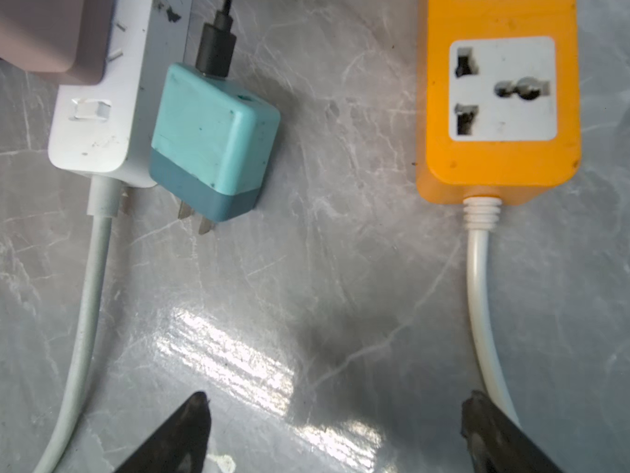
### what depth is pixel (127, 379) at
15.7 centimeters

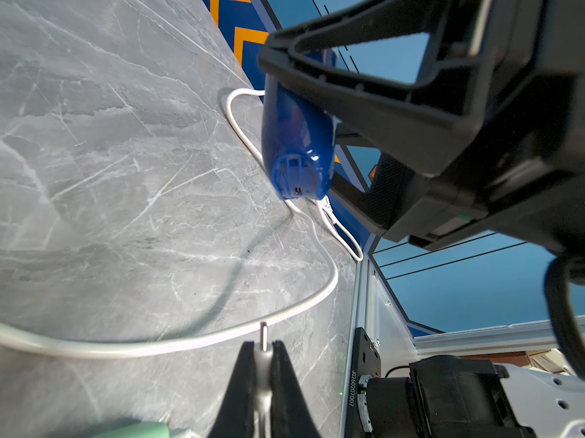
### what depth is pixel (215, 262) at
22.0 centimeters

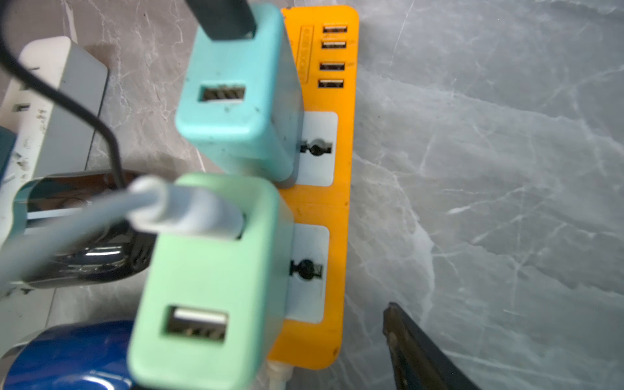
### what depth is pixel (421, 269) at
11.0 centimeters

